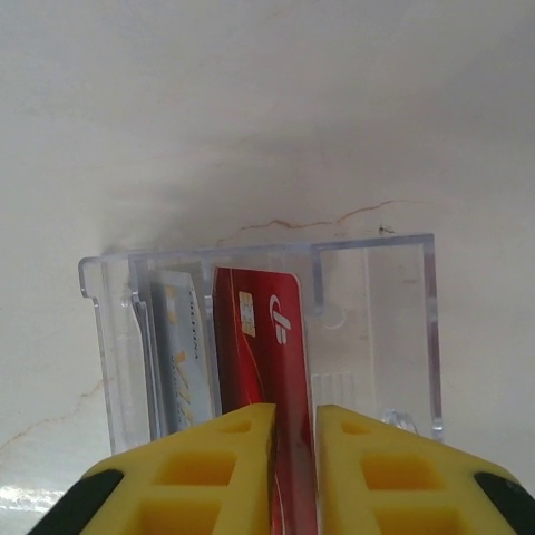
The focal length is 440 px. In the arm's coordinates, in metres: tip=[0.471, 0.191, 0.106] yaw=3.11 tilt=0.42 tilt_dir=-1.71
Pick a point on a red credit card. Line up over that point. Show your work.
Red credit card: pixel (256, 303)
Where the gripper would land: (297, 424)
Error right in the image: about -0.009 m
Error up in the image: about 0.025 m
Image right, in the arm's axes = (cos(yaw), sin(yaw)) = (cos(3.11), sin(3.11)) = (-1.000, 0.032)
Image up, in the arm's axes = (-sin(yaw), cos(yaw)) = (-0.032, -1.000)
Move = error right * image right + error up * image up = -0.009 * (-1.000, 0.032) + 0.025 * (-0.032, -1.000) = (0.008, -0.025) m
Goal = tip + move = (0.471, 0.191) + (0.008, -0.025) = (0.479, 0.166) m
Distance to move = sqrt(0.008^2 + (-0.025)^2) = 0.026 m
Lined up before the move (within 0.02 m)? 0.026 >= 0.02, so no
